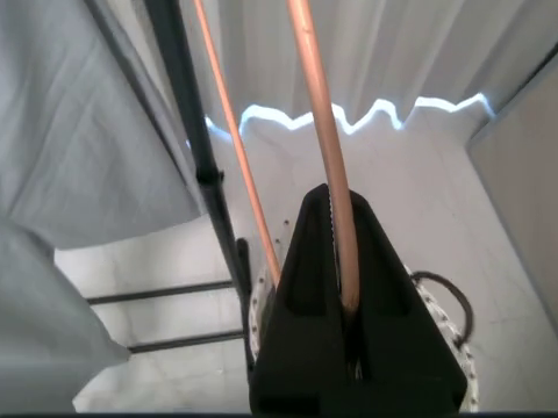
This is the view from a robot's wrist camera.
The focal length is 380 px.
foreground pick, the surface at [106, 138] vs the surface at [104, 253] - The surface at [106, 138].
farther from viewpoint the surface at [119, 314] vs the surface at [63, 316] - The surface at [119, 314].
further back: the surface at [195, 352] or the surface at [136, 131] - The surface at [195, 352].
